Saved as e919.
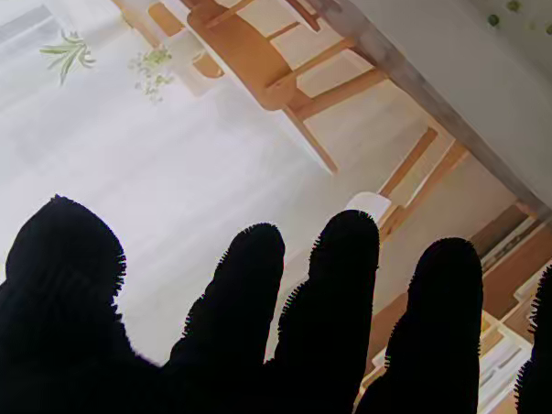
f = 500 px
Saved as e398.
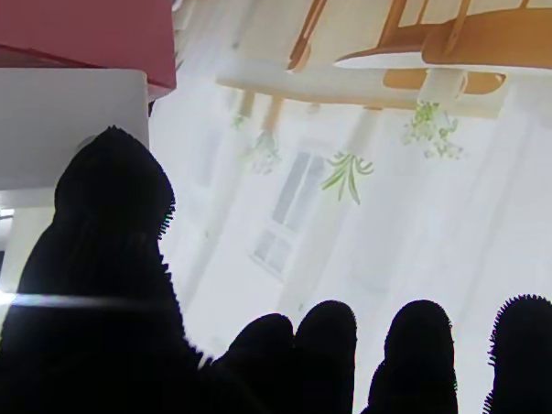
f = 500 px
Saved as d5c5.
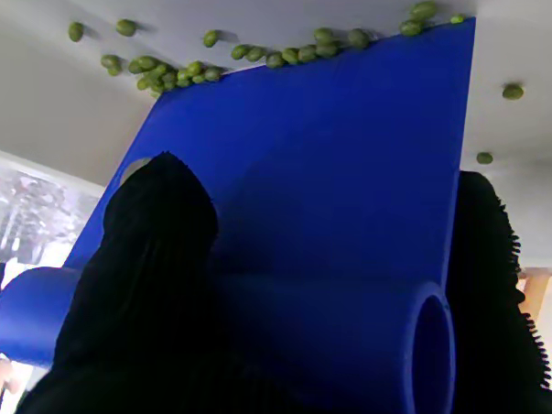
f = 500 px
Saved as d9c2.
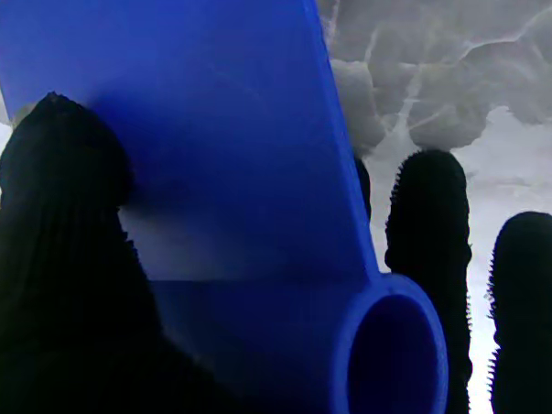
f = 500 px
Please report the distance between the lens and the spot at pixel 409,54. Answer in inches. 4.2
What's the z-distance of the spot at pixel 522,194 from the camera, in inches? 5.6
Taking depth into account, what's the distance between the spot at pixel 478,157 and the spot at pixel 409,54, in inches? 1.6
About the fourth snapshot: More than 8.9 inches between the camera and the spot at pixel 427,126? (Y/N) N.
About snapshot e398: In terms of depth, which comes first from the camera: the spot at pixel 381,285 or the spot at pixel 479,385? spot at pixel 479,385
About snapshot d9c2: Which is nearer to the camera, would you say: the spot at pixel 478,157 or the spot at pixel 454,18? spot at pixel 454,18
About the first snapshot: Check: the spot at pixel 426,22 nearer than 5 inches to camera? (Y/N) N.
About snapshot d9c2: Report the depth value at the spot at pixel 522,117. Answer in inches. 4.5
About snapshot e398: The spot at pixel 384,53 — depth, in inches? 21.8
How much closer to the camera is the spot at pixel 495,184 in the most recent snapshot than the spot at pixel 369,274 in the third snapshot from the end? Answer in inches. 13.4
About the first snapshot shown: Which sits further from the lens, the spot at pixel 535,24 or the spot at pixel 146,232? spot at pixel 146,232
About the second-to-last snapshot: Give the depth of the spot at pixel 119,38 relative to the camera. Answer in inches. 6.4
